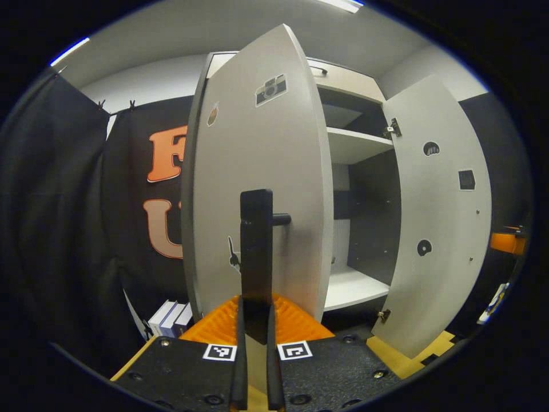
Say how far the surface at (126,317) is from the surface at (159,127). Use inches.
46.5 inches.
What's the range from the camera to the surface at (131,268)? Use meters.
0.670 meters.
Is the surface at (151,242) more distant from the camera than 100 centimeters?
No.
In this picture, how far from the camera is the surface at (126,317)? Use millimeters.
555 millimeters.
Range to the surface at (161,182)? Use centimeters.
72.3 centimeters.
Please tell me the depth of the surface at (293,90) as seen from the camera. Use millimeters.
133 millimeters.
